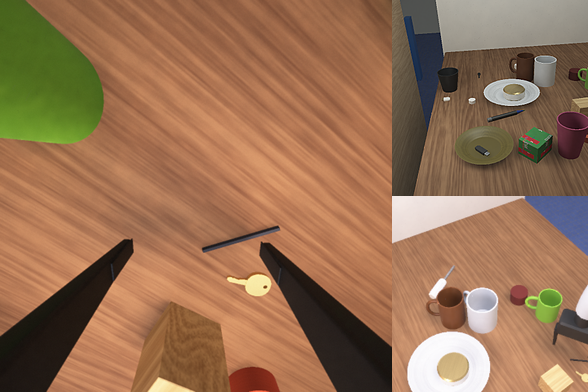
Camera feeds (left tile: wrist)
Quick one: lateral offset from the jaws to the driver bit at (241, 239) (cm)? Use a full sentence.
To line the gripper up with the driver bit at (241, 239), it needs to move 3.8 centimetres right.
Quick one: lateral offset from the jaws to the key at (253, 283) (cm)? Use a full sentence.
To line the gripper up with the key at (253, 283), it needs to move 5.3 centimetres right.
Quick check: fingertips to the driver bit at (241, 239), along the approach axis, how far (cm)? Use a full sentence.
To be level with the driver bit at (241, 239), the gripper must still advance 2.1 centimetres.
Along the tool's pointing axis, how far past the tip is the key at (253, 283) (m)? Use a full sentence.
The approach-axis offset between the TCP and the key at (253, 283) is 0.023 metres.
